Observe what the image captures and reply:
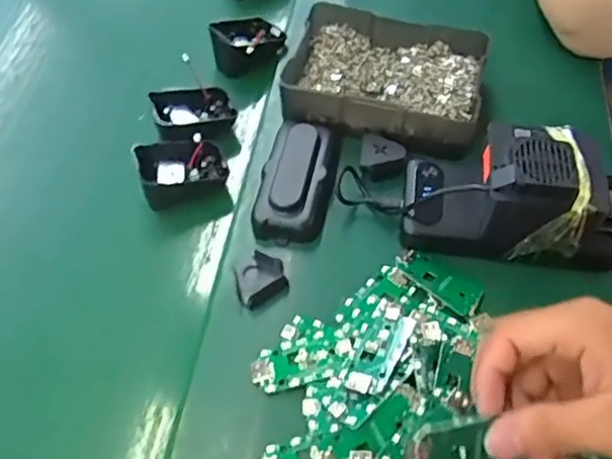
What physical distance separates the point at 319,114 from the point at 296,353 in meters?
0.202

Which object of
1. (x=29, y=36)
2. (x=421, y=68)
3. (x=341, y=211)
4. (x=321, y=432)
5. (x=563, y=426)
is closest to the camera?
(x=563, y=426)

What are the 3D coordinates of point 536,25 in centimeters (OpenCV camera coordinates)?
(22.1, -19.5, 58.7)

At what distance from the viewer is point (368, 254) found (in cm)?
46.1

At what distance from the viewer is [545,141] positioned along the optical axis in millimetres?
408

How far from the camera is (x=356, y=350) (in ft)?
1.289

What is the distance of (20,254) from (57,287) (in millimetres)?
50

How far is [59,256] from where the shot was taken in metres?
0.677

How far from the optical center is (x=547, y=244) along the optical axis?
1.359 ft

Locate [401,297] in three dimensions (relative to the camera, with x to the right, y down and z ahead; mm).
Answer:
(66, 47, 429)

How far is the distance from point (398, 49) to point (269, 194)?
20.5 cm

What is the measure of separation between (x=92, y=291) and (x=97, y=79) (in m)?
0.305

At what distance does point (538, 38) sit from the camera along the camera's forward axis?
0.589 m

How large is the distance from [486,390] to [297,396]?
13.5 cm

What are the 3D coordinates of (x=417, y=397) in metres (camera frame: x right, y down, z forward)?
(0.067, 0.101, 0.372)

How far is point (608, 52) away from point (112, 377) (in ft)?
1.989

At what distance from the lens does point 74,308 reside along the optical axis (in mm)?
688

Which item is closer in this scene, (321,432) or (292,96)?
(321,432)

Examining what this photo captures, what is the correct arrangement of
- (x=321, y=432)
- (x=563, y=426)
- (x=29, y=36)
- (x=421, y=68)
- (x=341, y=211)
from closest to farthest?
1. (x=563, y=426)
2. (x=321, y=432)
3. (x=341, y=211)
4. (x=421, y=68)
5. (x=29, y=36)

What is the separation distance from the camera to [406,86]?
1.761ft

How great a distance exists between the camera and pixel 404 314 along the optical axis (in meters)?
0.409

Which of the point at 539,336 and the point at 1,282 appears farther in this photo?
the point at 1,282

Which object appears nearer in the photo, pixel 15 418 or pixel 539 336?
pixel 539 336
